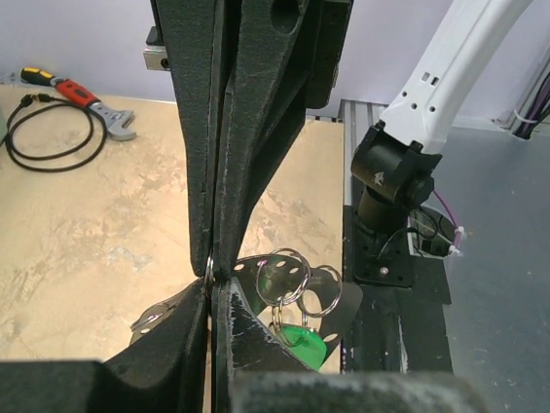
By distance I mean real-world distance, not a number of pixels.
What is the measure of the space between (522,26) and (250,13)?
2.299ft

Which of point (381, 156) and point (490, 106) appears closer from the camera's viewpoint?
point (381, 156)

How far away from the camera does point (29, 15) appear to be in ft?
2.378

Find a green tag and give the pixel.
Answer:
[304, 344]

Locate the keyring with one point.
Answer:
(208, 266)

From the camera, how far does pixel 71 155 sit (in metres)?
0.634

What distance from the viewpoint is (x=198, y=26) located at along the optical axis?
0.113 metres

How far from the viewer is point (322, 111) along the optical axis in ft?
2.595

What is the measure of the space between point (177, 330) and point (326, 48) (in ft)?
0.358

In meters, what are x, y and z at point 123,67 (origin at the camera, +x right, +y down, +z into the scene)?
(-0.291, -0.265, 0.780)

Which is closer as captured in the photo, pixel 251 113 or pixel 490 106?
pixel 251 113

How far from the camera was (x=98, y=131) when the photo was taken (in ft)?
2.227

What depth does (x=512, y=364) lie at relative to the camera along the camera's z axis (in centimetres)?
45.1

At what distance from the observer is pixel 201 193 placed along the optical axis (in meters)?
0.124

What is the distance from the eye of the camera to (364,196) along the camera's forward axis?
1.734 feet

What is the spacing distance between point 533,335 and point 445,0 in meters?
0.481

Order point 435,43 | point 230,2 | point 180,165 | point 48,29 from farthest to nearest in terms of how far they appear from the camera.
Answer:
point 48,29 > point 180,165 > point 435,43 > point 230,2

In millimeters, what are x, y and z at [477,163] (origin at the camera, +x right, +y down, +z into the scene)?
(317, -68, 686)

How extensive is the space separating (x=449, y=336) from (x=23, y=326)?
467mm
